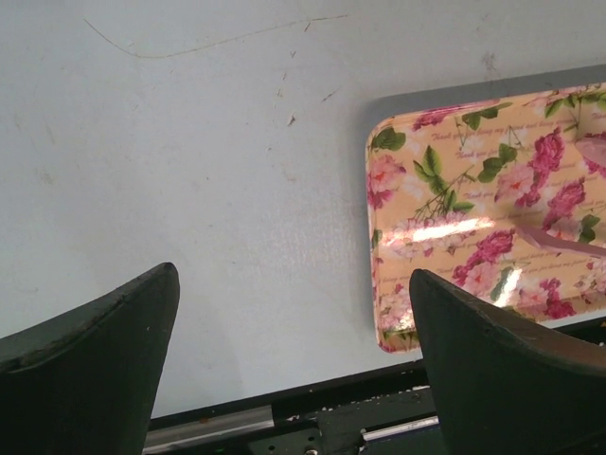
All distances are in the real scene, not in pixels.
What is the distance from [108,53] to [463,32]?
0.24 meters

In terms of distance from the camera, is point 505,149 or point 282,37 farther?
point 505,149

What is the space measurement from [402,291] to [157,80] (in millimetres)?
258

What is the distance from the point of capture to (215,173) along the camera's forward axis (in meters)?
0.30

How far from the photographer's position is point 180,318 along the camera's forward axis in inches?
13.30

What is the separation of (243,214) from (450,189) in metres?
0.17

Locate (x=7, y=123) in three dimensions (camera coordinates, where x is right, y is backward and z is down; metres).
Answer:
(-0.195, -0.262, -0.068)

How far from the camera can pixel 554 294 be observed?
0.39 m

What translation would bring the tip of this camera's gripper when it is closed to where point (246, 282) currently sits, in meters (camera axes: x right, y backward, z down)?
(-0.042, -0.186, 0.027)

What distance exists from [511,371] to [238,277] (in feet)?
0.88

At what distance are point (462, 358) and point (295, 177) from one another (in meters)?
0.22

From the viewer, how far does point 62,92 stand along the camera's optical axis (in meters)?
0.26

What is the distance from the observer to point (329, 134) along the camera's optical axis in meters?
0.30

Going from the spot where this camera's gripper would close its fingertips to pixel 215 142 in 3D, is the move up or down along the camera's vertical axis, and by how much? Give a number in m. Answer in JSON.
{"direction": "up", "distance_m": 0.078}

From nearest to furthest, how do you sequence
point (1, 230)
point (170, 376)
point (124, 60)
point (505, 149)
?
point (124, 60) < point (1, 230) < point (505, 149) < point (170, 376)

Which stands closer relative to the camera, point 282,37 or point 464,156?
point 282,37

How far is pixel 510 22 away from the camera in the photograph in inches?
11.49

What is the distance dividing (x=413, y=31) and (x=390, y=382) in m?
0.32

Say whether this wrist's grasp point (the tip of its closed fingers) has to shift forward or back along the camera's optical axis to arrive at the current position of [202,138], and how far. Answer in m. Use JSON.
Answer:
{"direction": "forward", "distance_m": 0.137}

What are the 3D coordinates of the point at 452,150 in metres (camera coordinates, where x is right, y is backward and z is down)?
(0.116, -0.317, -0.060)

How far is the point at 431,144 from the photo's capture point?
313 millimetres

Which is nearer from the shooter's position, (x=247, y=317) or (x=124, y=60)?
(x=124, y=60)

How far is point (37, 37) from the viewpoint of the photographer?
248 mm

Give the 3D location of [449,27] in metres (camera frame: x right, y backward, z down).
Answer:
(0.103, -0.286, -0.140)

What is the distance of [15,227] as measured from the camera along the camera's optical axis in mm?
288

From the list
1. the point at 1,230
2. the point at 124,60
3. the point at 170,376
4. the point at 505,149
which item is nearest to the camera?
the point at 124,60

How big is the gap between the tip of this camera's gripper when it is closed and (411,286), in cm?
4.5
